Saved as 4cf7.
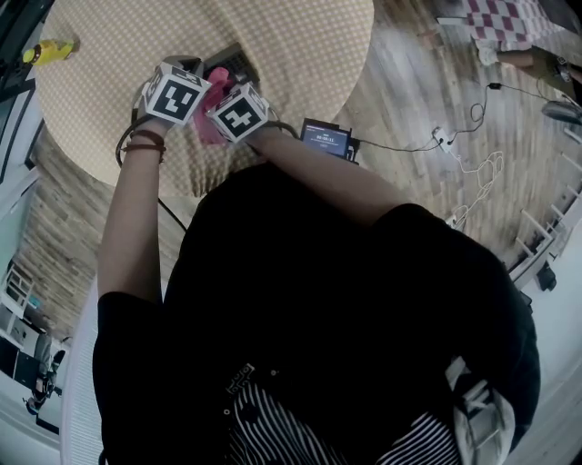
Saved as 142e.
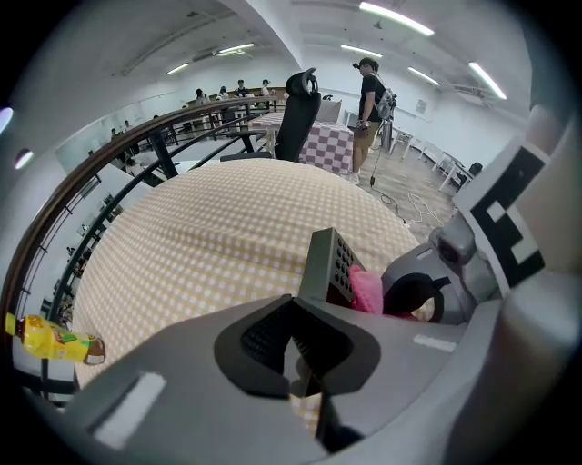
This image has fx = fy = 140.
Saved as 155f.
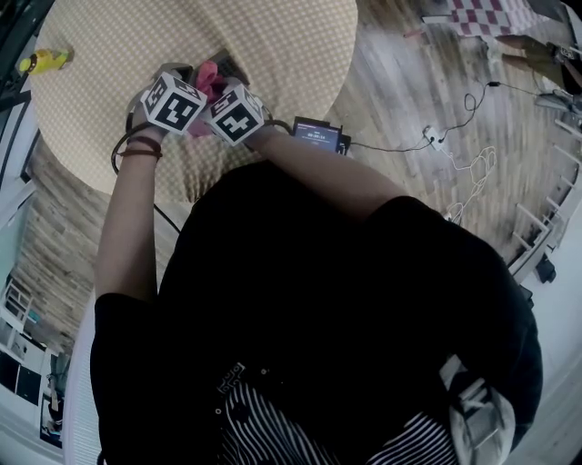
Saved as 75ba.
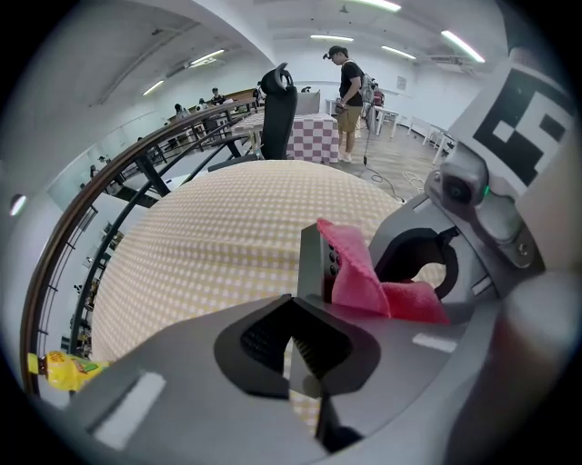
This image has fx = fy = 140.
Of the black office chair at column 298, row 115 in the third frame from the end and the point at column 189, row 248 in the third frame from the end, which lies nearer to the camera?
the point at column 189, row 248 in the third frame from the end
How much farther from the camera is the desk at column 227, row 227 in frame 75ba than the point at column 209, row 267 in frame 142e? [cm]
6.2 cm
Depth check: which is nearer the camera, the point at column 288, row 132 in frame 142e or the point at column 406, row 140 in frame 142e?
the point at column 288, row 132 in frame 142e
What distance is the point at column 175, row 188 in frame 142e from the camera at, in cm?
about 37.0 cm
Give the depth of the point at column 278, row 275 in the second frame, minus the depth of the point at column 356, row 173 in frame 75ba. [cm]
-162.9 cm
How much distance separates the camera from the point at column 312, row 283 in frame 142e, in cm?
about 12.1 cm
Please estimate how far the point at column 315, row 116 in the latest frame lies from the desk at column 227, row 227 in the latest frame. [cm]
about 151.0 cm
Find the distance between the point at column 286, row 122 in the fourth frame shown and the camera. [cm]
about 65.4 cm
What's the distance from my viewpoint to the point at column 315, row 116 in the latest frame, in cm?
about 116.8 cm
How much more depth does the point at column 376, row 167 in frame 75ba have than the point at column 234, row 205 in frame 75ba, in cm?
about 163.0 cm
